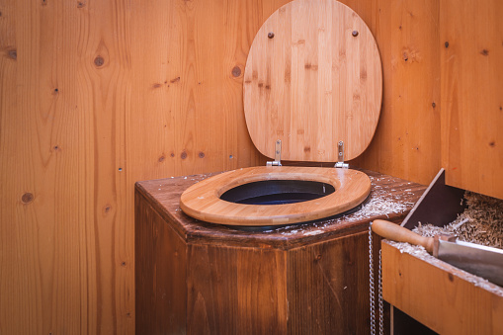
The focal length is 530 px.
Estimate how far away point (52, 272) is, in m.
1.47
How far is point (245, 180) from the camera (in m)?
1.46
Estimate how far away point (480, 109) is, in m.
1.13
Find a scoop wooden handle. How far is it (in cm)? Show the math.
Location: (400, 234)
Endpoints: (372, 223), (432, 245)
Span in pixels = sqrt((432 - 372)**2 + (245 - 223)**2) = 64 px
Real span ~ 12.0 cm
Depth = focal length * real span / span in pixels = 530 * 12.0 / 64 = 99.4 cm
